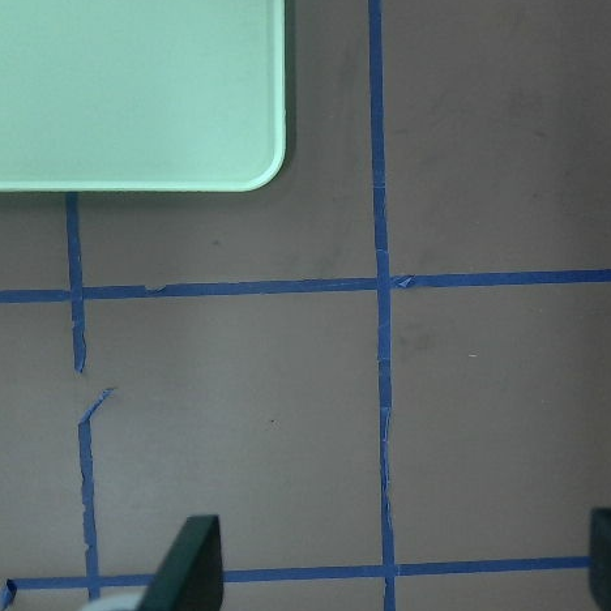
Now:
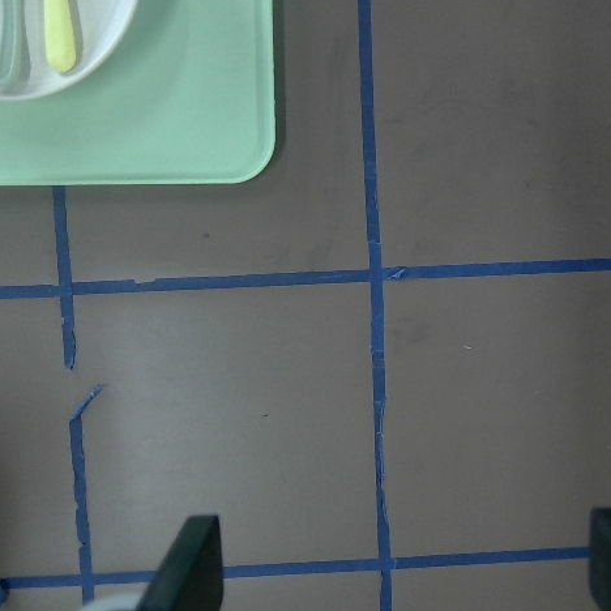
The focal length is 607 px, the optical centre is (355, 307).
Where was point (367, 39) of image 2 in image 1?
[377, 50]
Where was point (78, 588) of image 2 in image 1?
[85, 589]
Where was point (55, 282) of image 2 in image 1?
[66, 287]
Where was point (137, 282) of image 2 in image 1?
[147, 288]
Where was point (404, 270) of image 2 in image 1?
[411, 279]
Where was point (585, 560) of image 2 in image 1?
[587, 567]
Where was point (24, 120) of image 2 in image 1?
[37, 127]
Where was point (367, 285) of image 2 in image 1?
[375, 293]
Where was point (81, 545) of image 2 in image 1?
[88, 547]
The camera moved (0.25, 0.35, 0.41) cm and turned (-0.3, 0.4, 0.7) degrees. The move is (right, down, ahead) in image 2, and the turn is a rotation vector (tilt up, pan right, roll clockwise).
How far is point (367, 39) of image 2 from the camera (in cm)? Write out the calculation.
Match in image 1: (377, 50)
Lens distortion: small
Corrected for the turn = (377, 50) rotated by (0.3, -0.4, -0.7) degrees = (370, 46)
Disparity in y = 46 - 39 = 7 px, too small to triangulate
Depth ~ 46.5 cm
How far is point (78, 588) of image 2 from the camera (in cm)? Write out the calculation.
Match in image 1: (85, 589)
Lens distortion: small
Corrected for the turn = (85, 589) rotated by (0.3, -0.4, -0.7) degrees = (84, 589)
Disparity in x = 84 - 78 = 6 px, too small to triangulate
Depth ~ 49.4 cm
